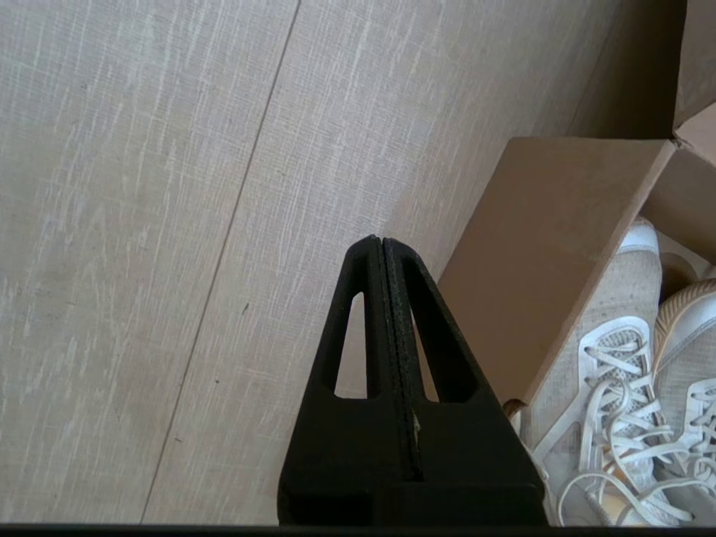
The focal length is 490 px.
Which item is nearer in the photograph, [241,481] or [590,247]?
[590,247]

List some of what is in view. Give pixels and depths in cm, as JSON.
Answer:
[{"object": "box wall", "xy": [548, 262], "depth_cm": 24.6}]

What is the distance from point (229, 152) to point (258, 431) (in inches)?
7.25

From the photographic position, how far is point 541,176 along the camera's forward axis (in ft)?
0.90

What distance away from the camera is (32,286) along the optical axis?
266 mm

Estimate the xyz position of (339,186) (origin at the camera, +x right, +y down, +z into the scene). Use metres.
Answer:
(-0.012, -0.051, 0.299)

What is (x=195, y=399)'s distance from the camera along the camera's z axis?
1.016 feet

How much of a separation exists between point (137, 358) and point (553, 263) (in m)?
0.24

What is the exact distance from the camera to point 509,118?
315 millimetres

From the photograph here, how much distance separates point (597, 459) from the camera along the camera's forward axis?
306 millimetres

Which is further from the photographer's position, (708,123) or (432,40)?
(432,40)

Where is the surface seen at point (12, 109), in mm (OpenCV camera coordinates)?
(-178, -82, 242)

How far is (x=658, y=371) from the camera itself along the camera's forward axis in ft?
1.04

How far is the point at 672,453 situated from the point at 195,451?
303 millimetres

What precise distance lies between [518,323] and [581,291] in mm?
38

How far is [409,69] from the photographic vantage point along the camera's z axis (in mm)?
292

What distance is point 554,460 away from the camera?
1.040ft
